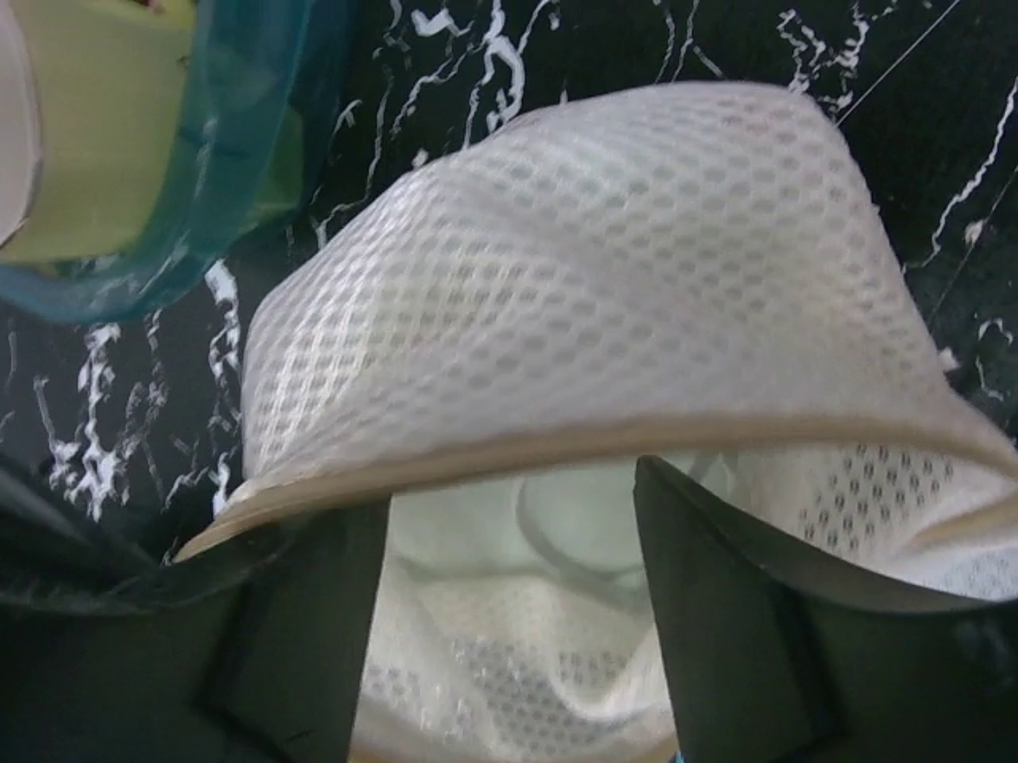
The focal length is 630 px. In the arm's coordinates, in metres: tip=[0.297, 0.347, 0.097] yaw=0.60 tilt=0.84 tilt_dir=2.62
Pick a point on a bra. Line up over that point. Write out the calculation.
Bra: at (549, 517)
Where the gripper would land: (612, 413)
Error right in the image ≈ -0.005 m
Error up in the image ≈ -0.025 m
Image right, in the arm's axes = (cos(yaw), sin(yaw)) = (cos(0.60), sin(0.60)) = (0.825, 0.565)
Image up, in the arm's axes = (-sin(yaw), cos(yaw)) = (-0.565, 0.825)
Move = error right * image right + error up * image up = -0.005 * (0.825, 0.565) + (-0.025) * (-0.565, 0.825) = (0.010, -0.023) m
Target = tip + move = (0.297, 0.347) + (0.010, -0.023) = (0.307, 0.324) m
Length of the move = sqrt(0.010^2 + (-0.023)^2) = 0.025 m
Already lined up (within 0.02 m)? 0.025 >= 0.02, so no
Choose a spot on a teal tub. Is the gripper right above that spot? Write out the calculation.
Teal tub: at (237, 175)
Where the gripper would land: (612, 413)
Error right in the image ≈ -0.091 m
Error up in the image ≈ 0.078 m
Image right, in the arm's axes = (cos(yaw), sin(yaw)) = (cos(0.60), sin(0.60)) = (0.825, 0.565)
Image up, in the arm's axes = (-sin(yaw), cos(yaw)) = (-0.565, 0.825)
Move = error right * image right + error up * image up = -0.091 * (0.825, 0.565) + 0.078 * (-0.565, 0.825) = (-0.119, 0.013) m
Target = tip + move = (0.297, 0.347) + (-0.119, 0.013) = (0.178, 0.360) m
Length of the move = sqrt((-0.119)^2 + 0.013^2) = 0.120 m
Lined up (within 0.02 m)? 0.120 >= 0.02, so no
